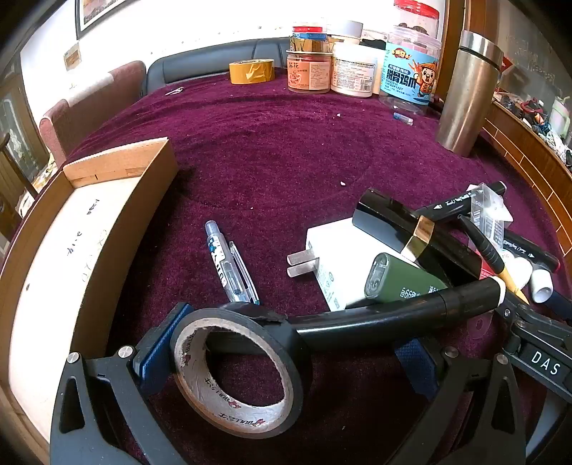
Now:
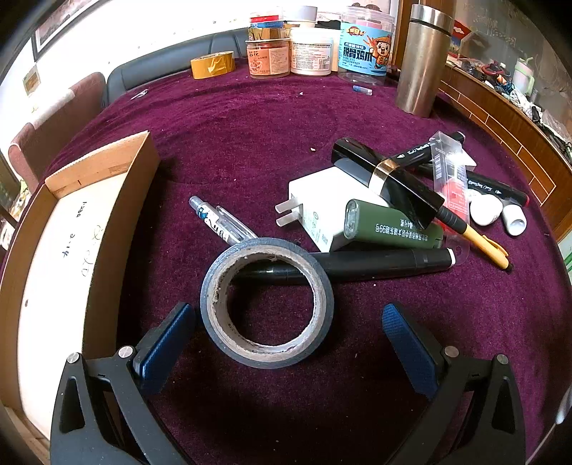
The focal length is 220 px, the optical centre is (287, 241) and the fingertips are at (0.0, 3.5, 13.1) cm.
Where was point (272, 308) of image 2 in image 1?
[266, 365]
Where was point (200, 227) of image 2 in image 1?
[205, 259]
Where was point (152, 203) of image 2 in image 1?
[161, 219]
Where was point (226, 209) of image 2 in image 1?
[236, 243]
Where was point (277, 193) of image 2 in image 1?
[295, 233]
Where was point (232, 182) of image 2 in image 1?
[248, 211]
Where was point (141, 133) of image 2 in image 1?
[161, 139]
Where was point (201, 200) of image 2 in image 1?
[216, 227]
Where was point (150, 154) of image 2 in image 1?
[166, 163]
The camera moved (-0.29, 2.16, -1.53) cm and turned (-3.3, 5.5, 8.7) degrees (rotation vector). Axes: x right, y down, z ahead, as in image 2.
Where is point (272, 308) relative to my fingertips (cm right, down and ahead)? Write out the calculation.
Match in image 1: (266, 365)
Lens distortion: too large to triangulate
Estimated depth ≈ 11.2 cm
Right of the camera = (x - centre x) × depth / focal length = (272 - 287) × 11.2 / 220 = -0.8 cm
Down from the camera = (y - centre y) × depth / focal length = (308 - 241) × 11.2 / 220 = 3.4 cm
Offset = (right, down, depth) - fingertips = (-0.8, 3.4, 11.2) - (0.0, 3.5, 13.1) = (-0.8, -0.1, -1.9) cm
Between the fingers? yes
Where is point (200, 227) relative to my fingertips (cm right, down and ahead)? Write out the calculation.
Match in image 1: (205, 259)
Lens distortion: small
Corrected for the turn = (205, 259) rotated by (3.3, -5.5, -8.7) degrees = (183, 261)
Parallax in y = 261 - 227 = 34 px
Pixels from centre = 261 - 241 = 20 px
Depth = (focal length × move down - pixels from centre × move ahead) / parallax = (220 × 2.16 - 20 × (-1.53)) / 34 = (475.2 - (-30.6)) / 34 = 505.8 / 34 = 14.9 cm
Right of the camera ≈ -6.2 cm
Down from the camera ≈ -1.0 cm
Offset = (right, down, depth) - fingertips = (-6.2, -1.0, 14.9) - (0.0, 3.5, 13.1) = (-6.2, -4.5, 1.8) cm
Between the fingers? no
